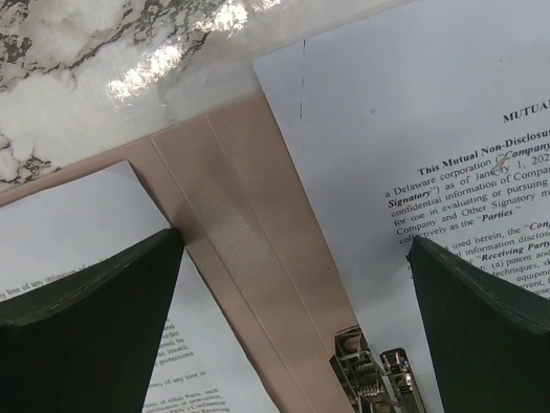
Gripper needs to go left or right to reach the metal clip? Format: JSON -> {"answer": "right"}
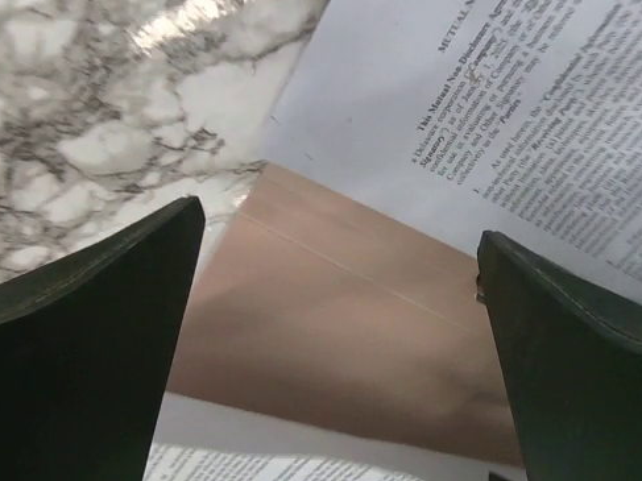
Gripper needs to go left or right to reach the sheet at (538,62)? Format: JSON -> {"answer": "right"}
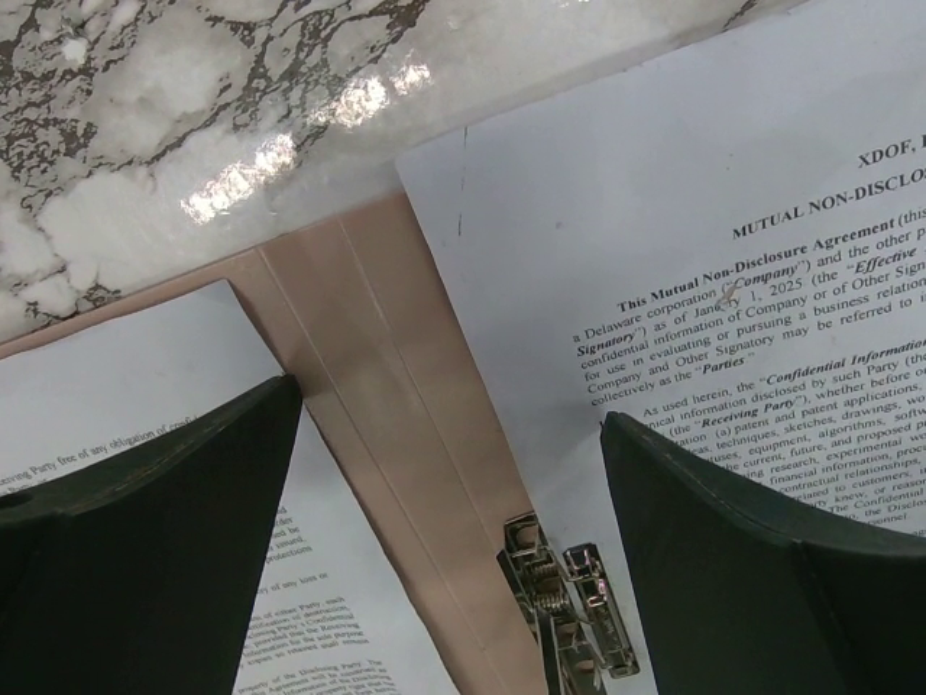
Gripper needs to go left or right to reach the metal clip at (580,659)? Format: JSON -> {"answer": "right"}
